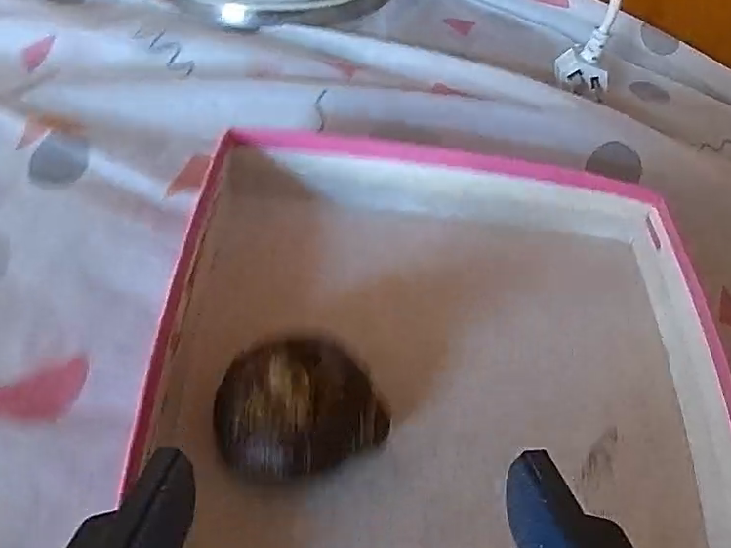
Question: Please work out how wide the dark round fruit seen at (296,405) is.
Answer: About 0.046m across.

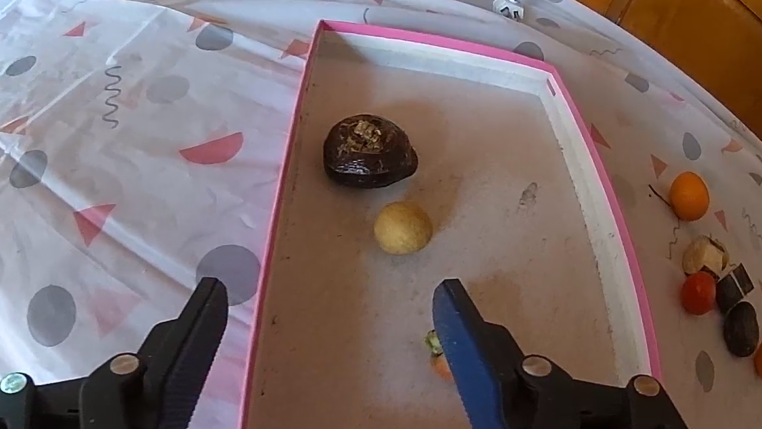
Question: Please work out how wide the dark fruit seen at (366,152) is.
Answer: About 0.047m across.

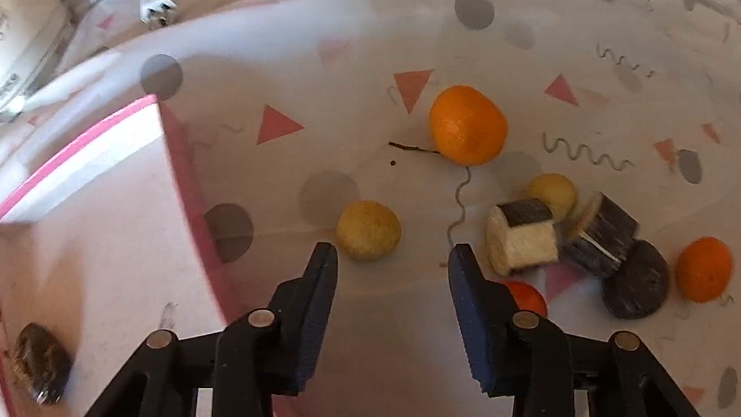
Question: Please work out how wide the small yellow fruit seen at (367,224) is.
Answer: About 0.027m across.

